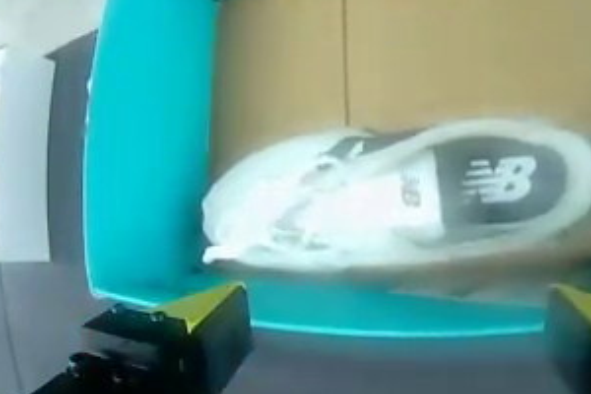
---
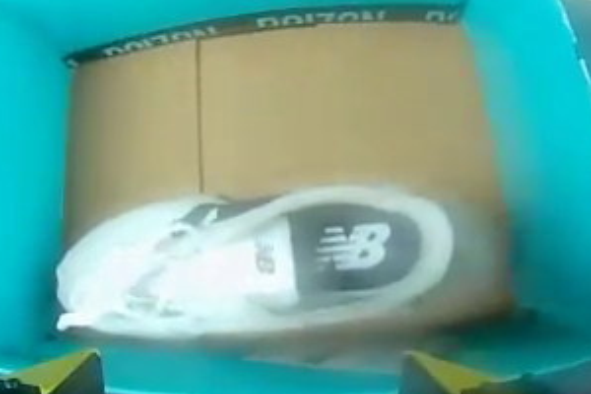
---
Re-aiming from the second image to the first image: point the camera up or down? down
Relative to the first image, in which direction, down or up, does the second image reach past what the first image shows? up
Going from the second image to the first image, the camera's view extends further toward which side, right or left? left
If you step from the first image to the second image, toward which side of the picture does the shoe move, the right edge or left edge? left edge
